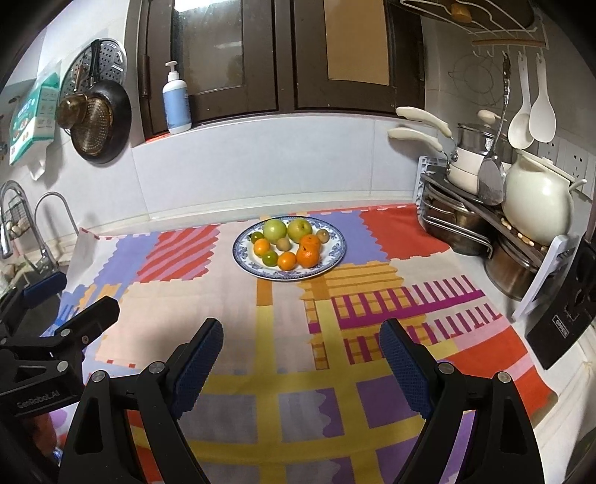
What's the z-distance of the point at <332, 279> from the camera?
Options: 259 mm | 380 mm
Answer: 380 mm
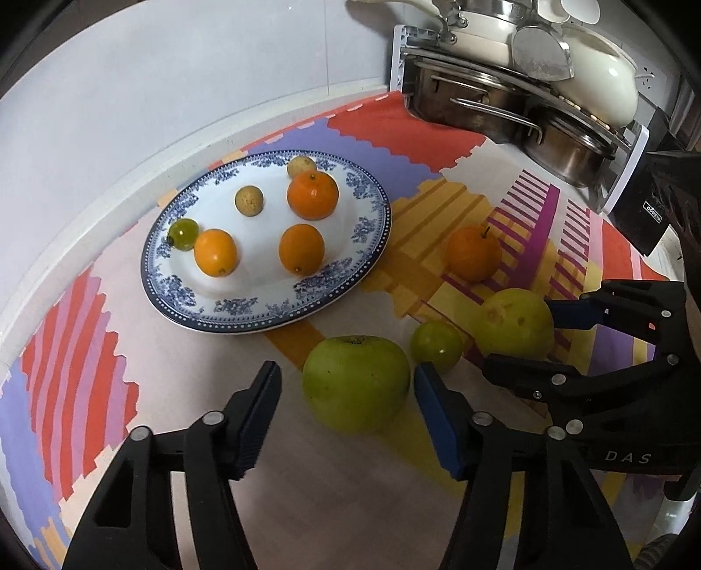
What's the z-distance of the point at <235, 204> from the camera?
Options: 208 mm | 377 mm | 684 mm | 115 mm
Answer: 208 mm
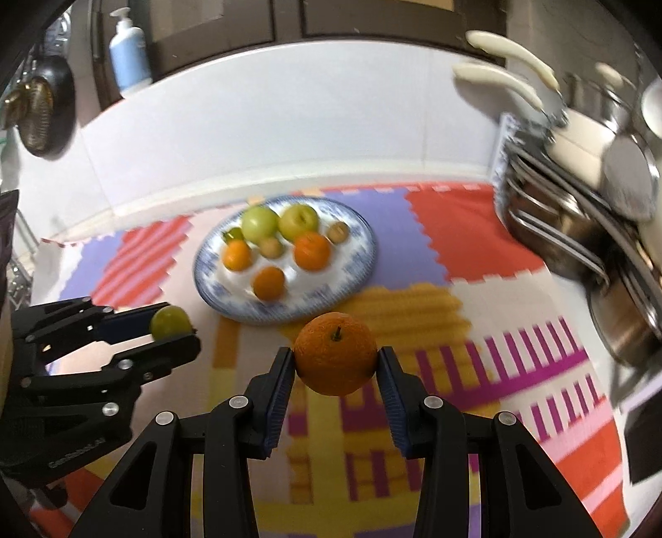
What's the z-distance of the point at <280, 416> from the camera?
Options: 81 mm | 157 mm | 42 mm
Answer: 81 mm
